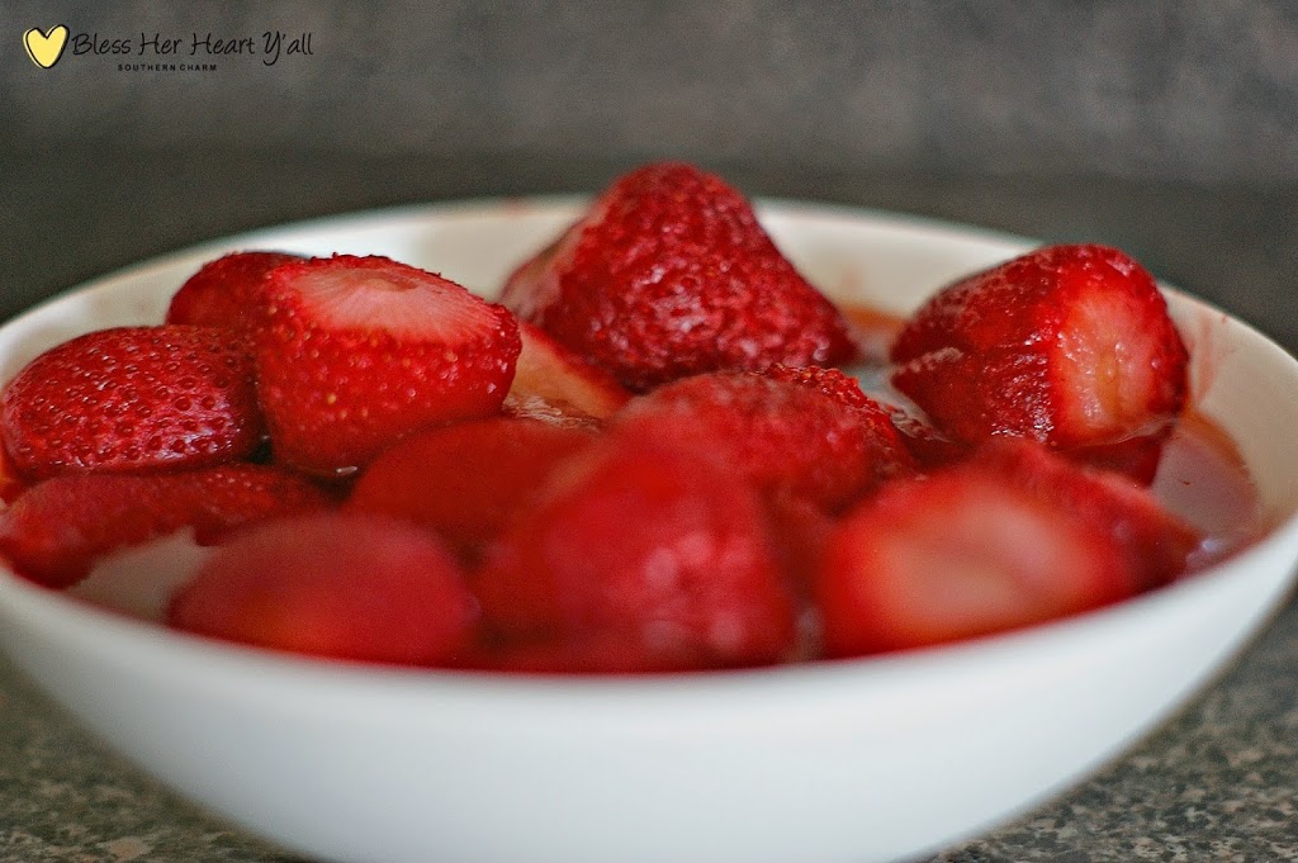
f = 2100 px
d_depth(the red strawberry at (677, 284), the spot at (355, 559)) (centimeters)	7.4
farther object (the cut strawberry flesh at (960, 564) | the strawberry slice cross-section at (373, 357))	strawberry slice cross-section
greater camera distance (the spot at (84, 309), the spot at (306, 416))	spot at (84, 309)
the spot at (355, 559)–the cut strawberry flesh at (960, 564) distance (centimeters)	5.5
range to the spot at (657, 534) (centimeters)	18.7
